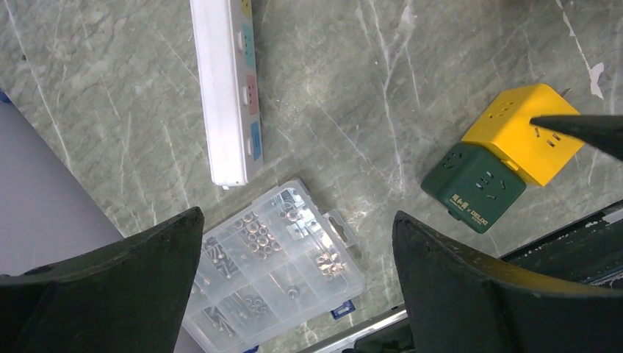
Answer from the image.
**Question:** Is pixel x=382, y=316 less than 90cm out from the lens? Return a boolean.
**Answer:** True

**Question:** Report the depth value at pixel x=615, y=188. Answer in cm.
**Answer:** 31.0cm.

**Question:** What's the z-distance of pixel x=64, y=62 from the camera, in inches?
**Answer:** 12.9in.

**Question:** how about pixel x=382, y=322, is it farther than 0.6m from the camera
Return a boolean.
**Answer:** False

